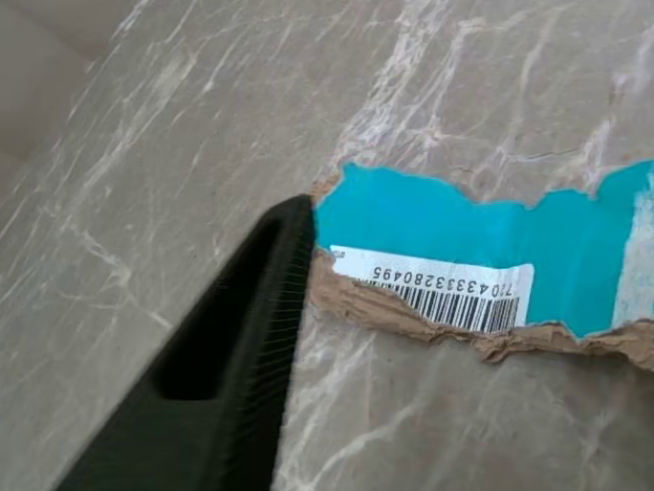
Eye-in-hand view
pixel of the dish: Not visible
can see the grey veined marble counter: Yes
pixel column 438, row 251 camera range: 160 millimeters
